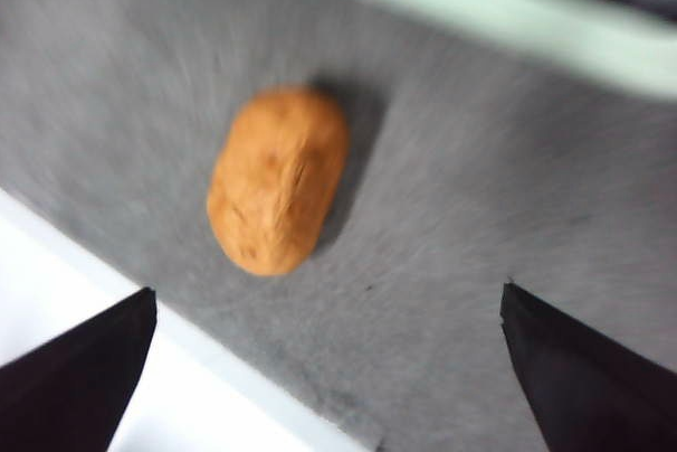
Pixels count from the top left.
[request] Work out how much the end effector should move sideways and vertically to point at the potato. Answer in meters. No need to be exact. Format: JSON Positive means right and down.
[reply] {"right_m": -0.02, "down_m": 0.00}
[request] How much further along its pointing direction must the tool tip go to reach the level of the potato (meters)? No need to be exact. Format: JSON
[reply] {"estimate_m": 0.11}
